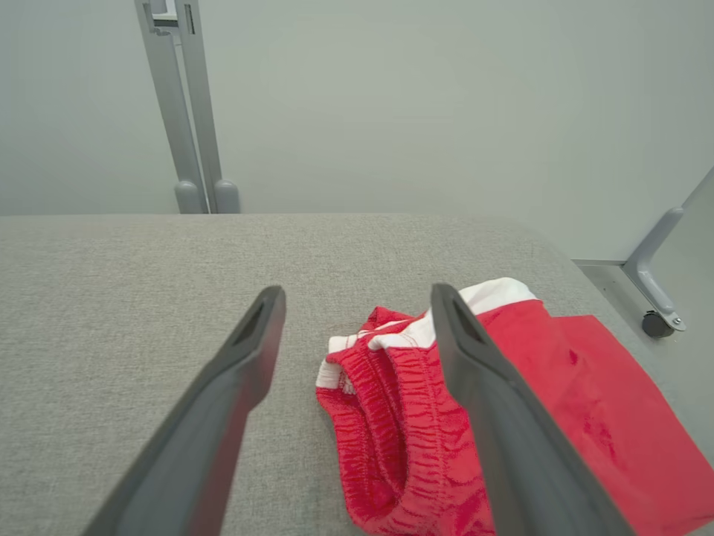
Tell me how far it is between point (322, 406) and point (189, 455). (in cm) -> approximately 15.9cm
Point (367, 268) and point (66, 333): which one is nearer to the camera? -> point (66, 333)
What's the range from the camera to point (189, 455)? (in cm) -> approximately 6.0cm
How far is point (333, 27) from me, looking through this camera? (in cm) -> approximately 50.0cm
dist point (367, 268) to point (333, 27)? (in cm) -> approximately 37.4cm
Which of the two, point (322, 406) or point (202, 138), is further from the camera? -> point (202, 138)
